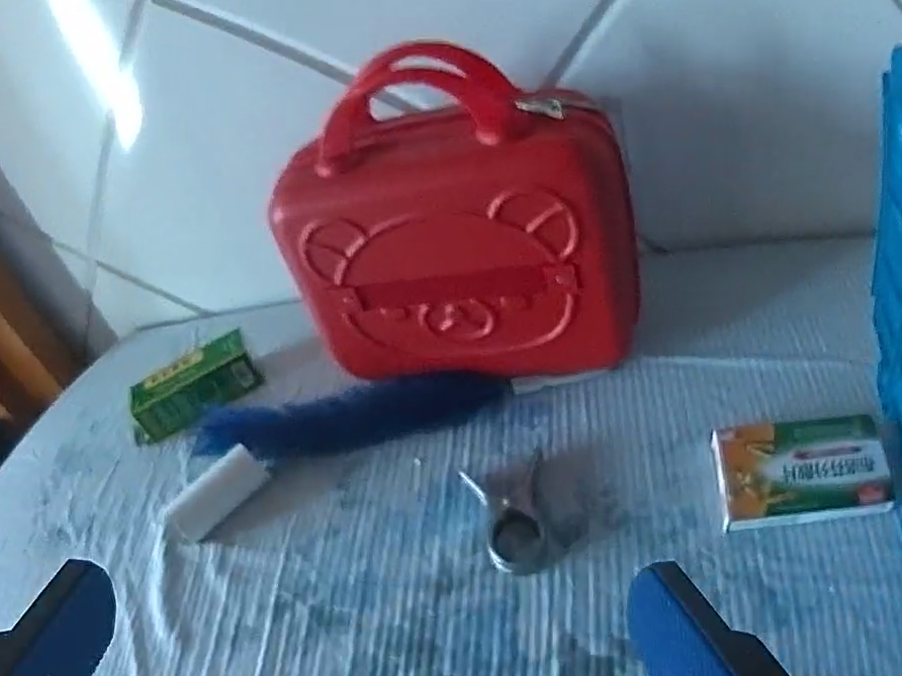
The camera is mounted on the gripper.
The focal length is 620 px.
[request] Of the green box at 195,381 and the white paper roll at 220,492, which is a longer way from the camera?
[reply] The green box.
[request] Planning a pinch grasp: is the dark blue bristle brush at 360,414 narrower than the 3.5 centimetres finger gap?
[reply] No.
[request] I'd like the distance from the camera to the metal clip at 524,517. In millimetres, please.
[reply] 441 millimetres.
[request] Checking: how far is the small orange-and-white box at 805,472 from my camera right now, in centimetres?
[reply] 36.6 centimetres.
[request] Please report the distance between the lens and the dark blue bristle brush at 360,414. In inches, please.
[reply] 22.5 inches.
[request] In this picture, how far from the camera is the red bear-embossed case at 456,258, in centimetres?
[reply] 46.3 centimetres.
